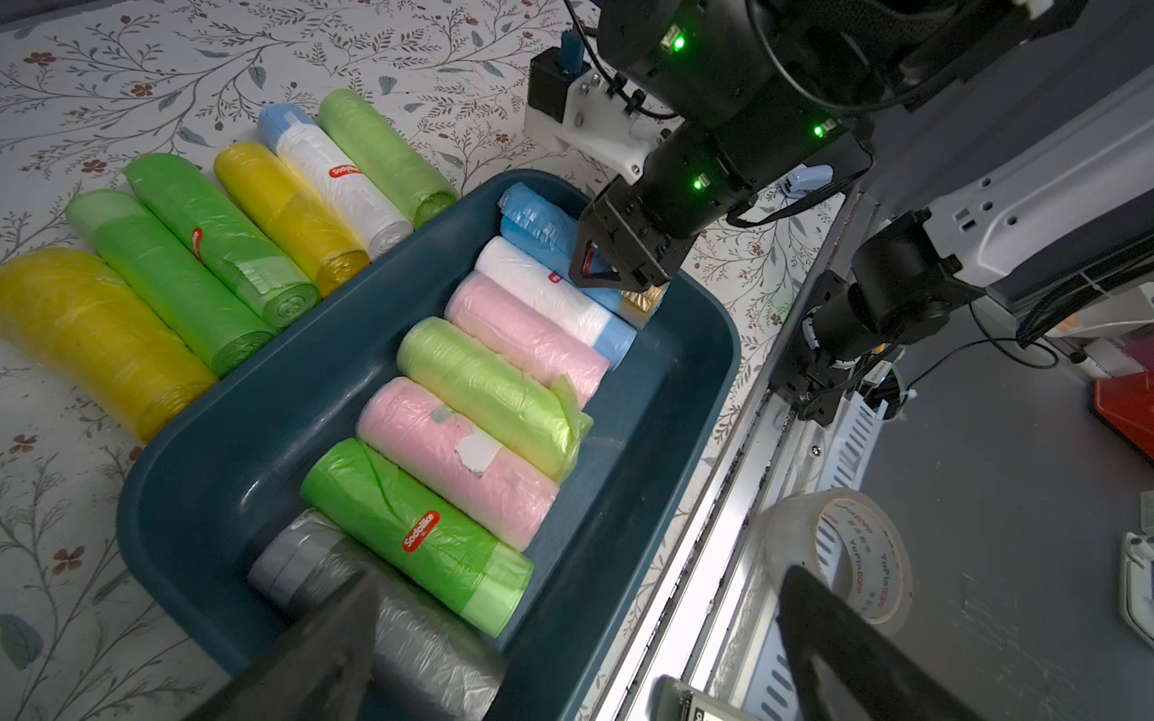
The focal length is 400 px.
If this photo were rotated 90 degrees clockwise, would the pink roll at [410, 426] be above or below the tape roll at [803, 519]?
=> above
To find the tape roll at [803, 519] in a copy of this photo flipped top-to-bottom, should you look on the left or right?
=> right
